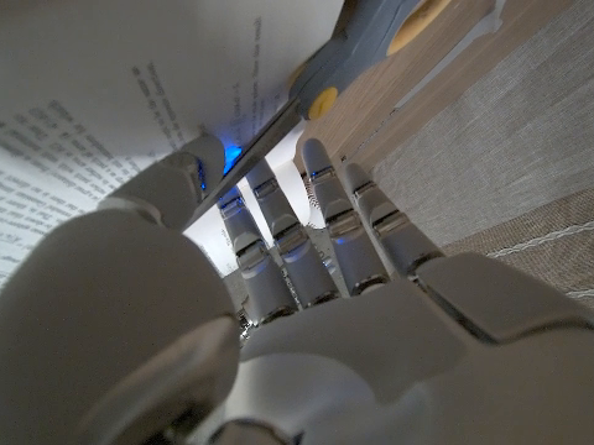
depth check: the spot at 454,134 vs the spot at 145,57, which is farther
The spot at 454,134
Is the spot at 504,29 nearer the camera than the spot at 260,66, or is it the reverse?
The spot at 260,66
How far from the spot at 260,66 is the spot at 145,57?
About 44 mm
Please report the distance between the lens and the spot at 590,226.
About 457 mm
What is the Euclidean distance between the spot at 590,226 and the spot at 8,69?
About 669 mm
